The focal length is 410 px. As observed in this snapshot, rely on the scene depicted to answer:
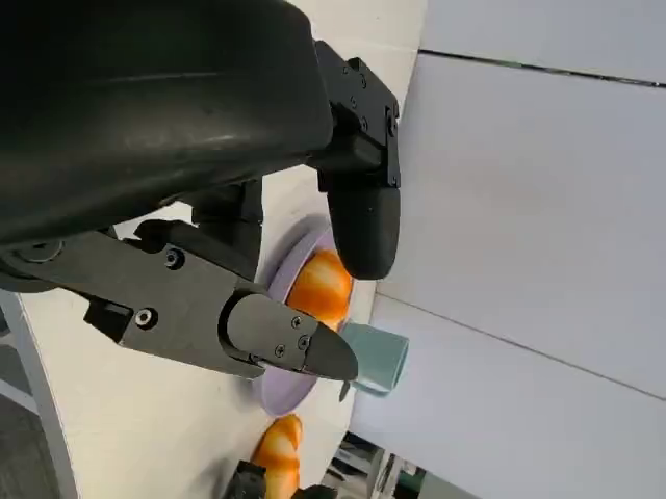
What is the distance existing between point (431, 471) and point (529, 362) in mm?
372

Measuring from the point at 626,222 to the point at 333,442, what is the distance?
0.634 meters

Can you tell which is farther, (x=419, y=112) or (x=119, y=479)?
(x=419, y=112)

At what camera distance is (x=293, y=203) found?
0.362 m

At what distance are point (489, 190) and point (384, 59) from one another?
0.806 feet

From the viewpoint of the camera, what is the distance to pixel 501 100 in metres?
0.544

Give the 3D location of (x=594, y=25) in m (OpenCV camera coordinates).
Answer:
(0.299, -0.265, 0.473)

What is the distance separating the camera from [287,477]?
1.378 ft

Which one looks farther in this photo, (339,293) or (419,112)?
(419,112)

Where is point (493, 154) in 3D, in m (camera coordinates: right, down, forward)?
(0.217, -0.136, 0.571)

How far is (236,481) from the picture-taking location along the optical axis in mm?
361

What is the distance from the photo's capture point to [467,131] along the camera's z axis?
0.578 meters

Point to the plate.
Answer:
(272, 387)

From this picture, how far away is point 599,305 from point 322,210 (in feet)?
1.407

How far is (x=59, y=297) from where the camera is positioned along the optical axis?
174 millimetres

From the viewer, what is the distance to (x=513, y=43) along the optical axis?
517 millimetres

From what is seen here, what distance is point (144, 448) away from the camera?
258mm

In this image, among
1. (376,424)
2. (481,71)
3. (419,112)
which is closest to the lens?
(481,71)
